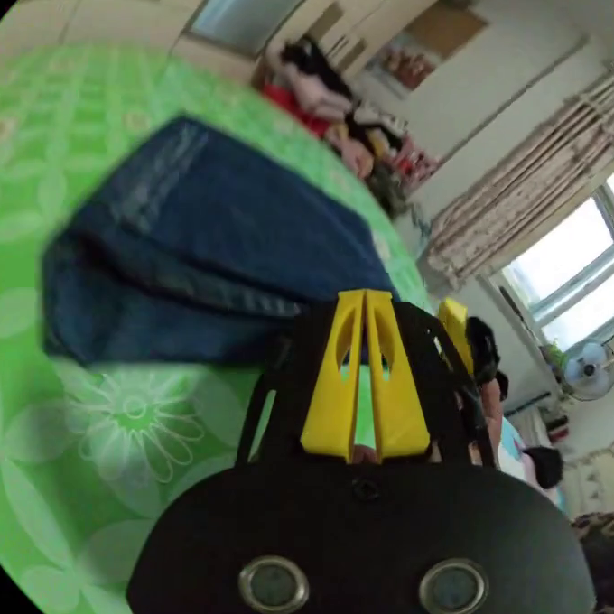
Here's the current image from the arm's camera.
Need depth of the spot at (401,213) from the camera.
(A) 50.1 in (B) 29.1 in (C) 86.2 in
C
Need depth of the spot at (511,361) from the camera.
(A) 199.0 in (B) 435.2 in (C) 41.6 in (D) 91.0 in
D
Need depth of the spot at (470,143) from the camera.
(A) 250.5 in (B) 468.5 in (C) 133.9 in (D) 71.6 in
D
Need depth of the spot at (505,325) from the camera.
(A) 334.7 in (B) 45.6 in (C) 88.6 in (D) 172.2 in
C
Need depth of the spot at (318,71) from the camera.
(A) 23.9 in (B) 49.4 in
B
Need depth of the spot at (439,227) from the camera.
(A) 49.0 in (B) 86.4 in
B
